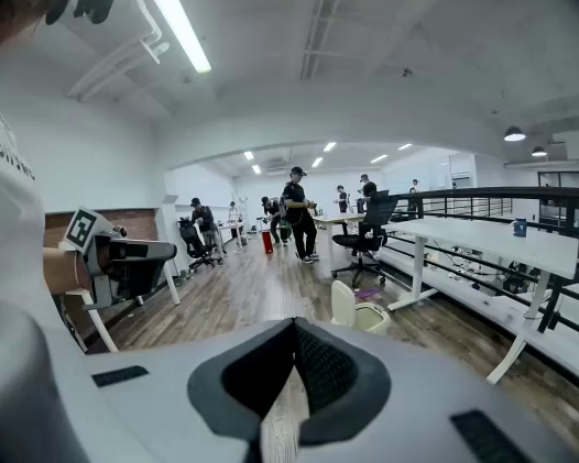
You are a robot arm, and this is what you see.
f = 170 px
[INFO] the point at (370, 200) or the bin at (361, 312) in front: The bin at (361, 312).
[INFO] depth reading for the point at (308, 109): 2.64 m.
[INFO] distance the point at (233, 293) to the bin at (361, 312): 1.75 m.
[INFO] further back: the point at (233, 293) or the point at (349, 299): The point at (233, 293).
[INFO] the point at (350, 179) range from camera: 5.90 m.
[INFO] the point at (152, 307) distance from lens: 1.79 m.
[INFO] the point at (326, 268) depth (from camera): 2.51 m.
